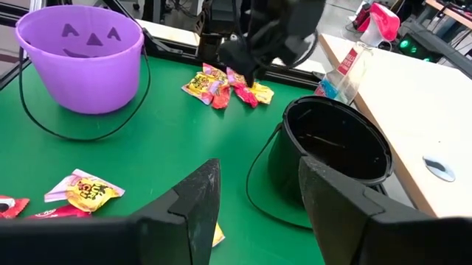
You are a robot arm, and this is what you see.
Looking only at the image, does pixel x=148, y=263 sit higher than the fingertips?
No
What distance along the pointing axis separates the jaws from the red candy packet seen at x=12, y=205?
Roughly 14.3 cm
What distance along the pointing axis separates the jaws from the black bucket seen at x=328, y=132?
Roughly 33.4 cm
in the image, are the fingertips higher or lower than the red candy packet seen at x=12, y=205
Higher
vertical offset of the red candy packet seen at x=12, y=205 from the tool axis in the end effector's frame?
Down: 13.1 cm
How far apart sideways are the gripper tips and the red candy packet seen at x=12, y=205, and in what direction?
Left: 28.3 cm
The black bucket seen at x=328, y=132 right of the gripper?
Yes
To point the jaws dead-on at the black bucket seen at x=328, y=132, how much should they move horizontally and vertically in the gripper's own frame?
Right: 16.8 cm, down: 10.9 cm
